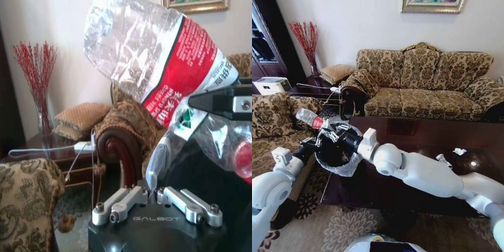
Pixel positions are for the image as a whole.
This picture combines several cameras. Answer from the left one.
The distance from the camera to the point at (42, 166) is 0.88 m.
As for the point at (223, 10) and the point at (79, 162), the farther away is the point at (223, 10).
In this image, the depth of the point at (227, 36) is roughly 2.05 m.
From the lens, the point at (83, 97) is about 2.17 m away.
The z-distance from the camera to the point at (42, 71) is 2.00 m.
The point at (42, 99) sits 1.98 m from the camera.
